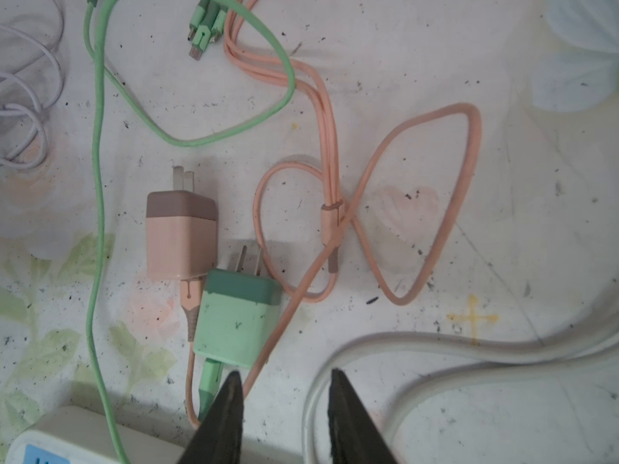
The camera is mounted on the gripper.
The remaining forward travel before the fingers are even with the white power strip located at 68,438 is 3.8 cm.
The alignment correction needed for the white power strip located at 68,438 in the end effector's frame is 13.5 cm to the left and 10.4 cm down.
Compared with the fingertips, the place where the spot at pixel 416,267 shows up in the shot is higher.
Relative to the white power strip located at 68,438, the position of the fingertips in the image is higher.
